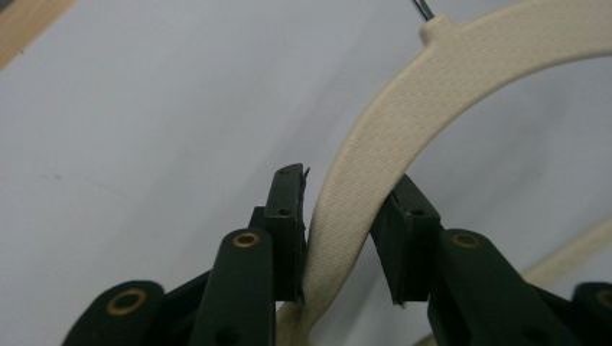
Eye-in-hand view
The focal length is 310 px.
Estimate the true distance between pixel (68,248) and pixel (417,300). The distance is about 6.3 inches.
In the actual world, pixel (312,240) is how far from pixel (49,104)? 7.7 inches or so.
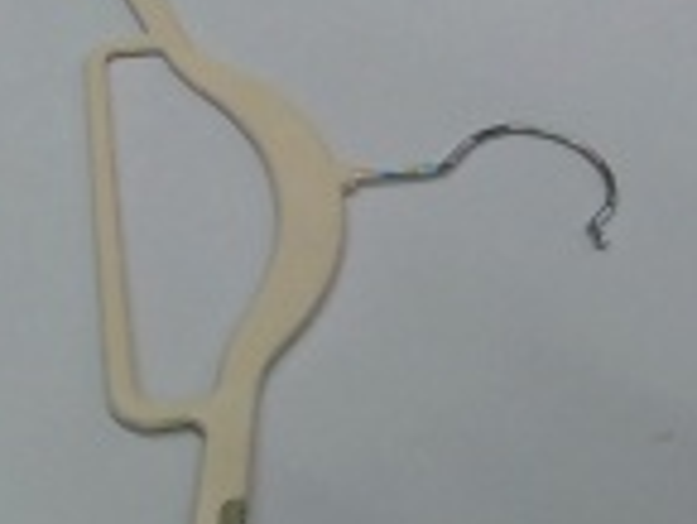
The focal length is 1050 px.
Estimate the true distance between pixel (425,511) and pixel (636,343). The distance is about 3.0 inches.
In the actual world, pixel (574,156) is how far from pixel (550,194)? 0.8 inches or so.
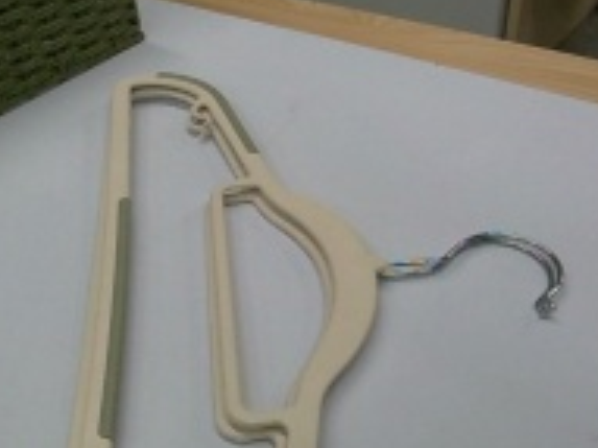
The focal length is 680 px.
Estimate the true distance between pixel (380,321) and pixel (433,255). The distance is about 1.9 inches.
In the actual world, pixel (79,32) is how far from pixel (430,14)? 49.2 inches or so.
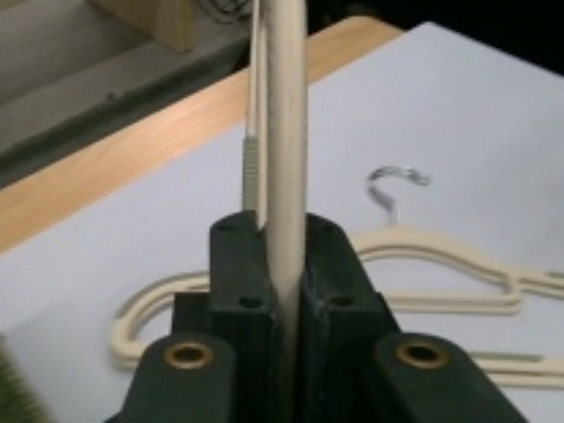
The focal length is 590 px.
Estimate the true distance between pixel (121,58) and pixel (363,165). The distance is about 58.2 inches.
In the actual world, pixel (396,170) is how far from pixel (61,17)? 72.3 inches or so.
